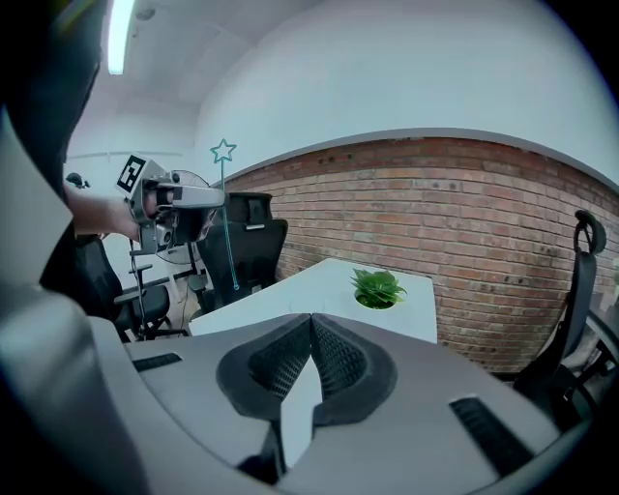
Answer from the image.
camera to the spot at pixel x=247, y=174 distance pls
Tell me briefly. Depth: 136.2 cm.
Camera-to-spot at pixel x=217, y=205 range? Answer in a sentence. It's 19.1 cm away.
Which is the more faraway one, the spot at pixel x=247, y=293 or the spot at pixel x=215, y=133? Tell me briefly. The spot at pixel x=215, y=133, by depth.
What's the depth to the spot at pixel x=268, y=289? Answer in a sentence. I'd estimate 57.8 cm.
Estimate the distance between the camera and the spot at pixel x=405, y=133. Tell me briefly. 52.1 cm, roughly.
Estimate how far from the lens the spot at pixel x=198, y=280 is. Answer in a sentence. It's about 85.2 cm away.
